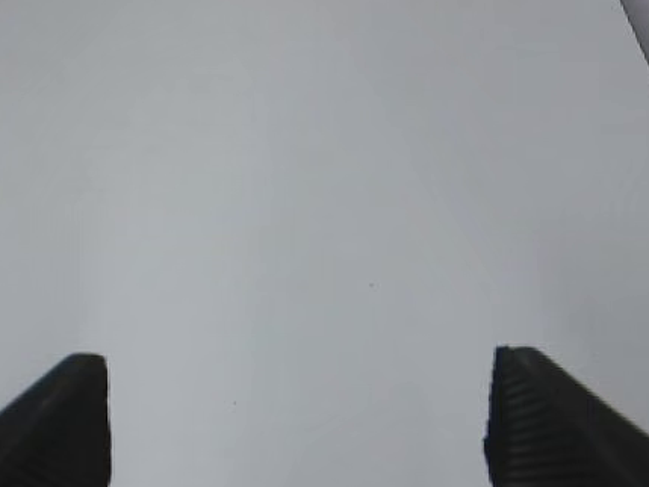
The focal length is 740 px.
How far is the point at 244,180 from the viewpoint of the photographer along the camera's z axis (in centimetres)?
45.1

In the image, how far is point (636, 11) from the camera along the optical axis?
25.18 inches

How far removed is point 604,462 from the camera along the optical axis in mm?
85

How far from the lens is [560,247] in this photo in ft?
1.460

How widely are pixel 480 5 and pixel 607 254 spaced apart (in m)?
0.241

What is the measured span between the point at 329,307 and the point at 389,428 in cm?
7.4

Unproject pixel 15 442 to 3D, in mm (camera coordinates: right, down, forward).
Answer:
(-37, 24, 88)

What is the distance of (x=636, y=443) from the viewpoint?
89mm

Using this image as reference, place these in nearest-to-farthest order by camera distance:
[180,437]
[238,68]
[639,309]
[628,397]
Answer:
[180,437], [628,397], [639,309], [238,68]

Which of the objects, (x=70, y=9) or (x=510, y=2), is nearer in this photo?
(x=70, y=9)

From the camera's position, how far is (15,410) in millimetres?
96

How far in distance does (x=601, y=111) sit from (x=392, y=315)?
23.5 cm

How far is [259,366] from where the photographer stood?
1.238ft

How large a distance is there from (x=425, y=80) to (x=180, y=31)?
6.98 inches

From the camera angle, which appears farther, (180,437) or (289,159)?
(289,159)

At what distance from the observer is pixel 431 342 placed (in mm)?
397

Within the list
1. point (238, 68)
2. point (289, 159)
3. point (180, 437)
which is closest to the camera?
point (180, 437)

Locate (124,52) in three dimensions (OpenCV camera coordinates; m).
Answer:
(-0.137, -0.131, 0.510)

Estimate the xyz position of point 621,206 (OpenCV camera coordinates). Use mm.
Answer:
(185, -23, 470)

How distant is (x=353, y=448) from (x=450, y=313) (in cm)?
9.7

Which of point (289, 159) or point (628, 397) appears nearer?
point (628, 397)

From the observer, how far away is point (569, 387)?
0.102 m
